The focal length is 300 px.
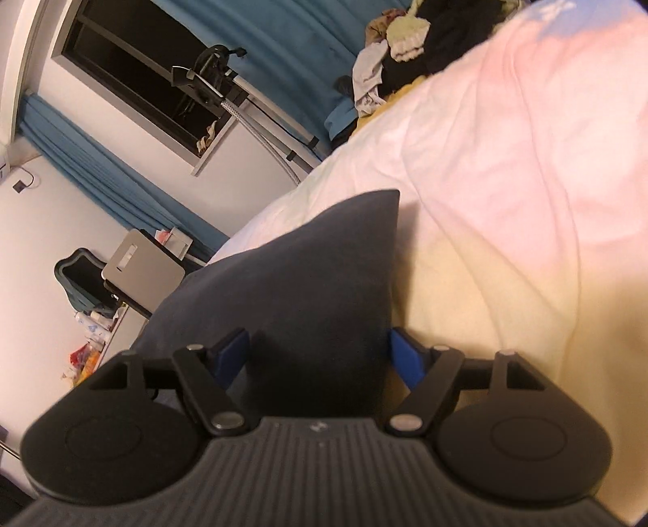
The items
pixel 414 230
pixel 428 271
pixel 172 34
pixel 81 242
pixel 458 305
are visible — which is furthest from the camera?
pixel 81 242

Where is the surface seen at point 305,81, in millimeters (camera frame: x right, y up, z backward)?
(-55, 810, -1181)

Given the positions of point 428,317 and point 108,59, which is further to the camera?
point 108,59

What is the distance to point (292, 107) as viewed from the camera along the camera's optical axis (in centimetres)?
119.8

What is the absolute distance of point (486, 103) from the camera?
0.685 feet

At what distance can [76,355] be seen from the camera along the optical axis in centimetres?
113.7

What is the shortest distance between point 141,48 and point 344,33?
1140mm

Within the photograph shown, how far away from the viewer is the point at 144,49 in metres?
1.164

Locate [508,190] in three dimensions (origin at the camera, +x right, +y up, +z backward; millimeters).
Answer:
(118, 44, -156)

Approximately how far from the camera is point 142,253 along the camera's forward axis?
119.8cm

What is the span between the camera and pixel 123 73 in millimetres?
1288

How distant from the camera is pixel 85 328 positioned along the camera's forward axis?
3.710 feet

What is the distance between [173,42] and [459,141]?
1.686 m

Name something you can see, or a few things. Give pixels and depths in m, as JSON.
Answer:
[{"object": "sheet", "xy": [506, 203], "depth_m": 0.153}, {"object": "chair", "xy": [81, 280], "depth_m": 1.392}, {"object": "garment steamer stand", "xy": [211, 77], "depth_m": 0.951}]

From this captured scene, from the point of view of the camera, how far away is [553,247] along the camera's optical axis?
0.382 ft

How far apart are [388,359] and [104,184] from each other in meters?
2.169

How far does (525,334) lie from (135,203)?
210.4 cm

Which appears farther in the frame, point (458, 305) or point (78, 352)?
point (78, 352)
